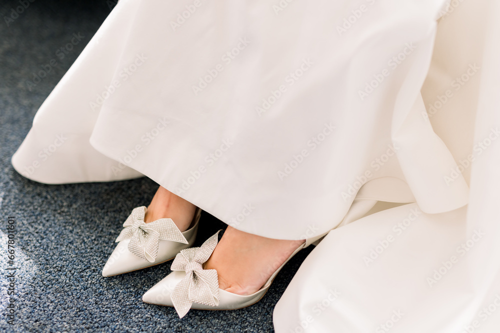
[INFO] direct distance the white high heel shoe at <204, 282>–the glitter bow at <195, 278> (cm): 1.4
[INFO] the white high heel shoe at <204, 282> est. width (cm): 7.5
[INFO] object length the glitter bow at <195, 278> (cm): 11.0
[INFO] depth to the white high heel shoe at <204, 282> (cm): 65.1
